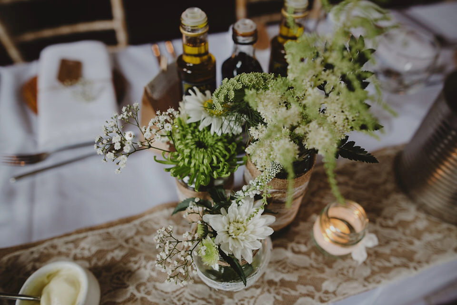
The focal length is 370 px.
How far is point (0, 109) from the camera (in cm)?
59.7
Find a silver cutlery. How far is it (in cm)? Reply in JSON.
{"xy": [50, 167], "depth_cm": 54.7}
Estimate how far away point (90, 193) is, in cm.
53.1
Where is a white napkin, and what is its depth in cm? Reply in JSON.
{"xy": [74, 99], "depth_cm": 59.5}
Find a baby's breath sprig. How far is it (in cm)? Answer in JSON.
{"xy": [126, 141], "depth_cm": 34.5}
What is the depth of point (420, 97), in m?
0.668
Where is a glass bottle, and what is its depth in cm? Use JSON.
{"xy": [195, 53], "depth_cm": 41.7}
